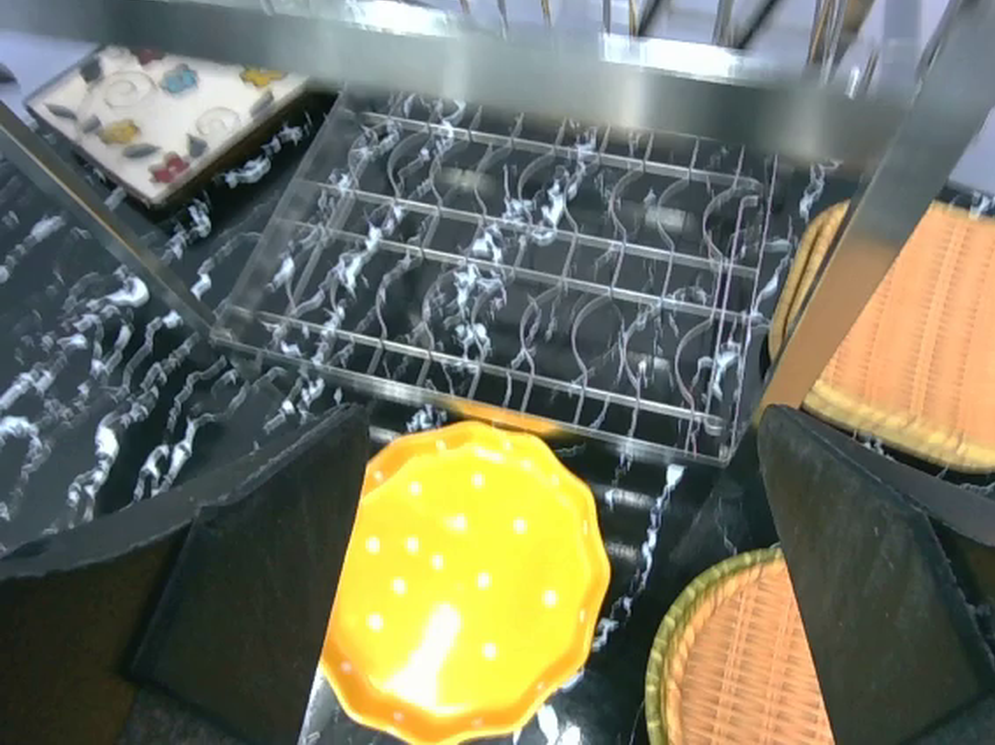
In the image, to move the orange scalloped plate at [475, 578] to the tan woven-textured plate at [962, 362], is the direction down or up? up
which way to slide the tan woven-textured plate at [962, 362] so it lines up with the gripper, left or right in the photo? left
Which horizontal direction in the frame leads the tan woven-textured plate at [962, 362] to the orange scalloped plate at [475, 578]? left
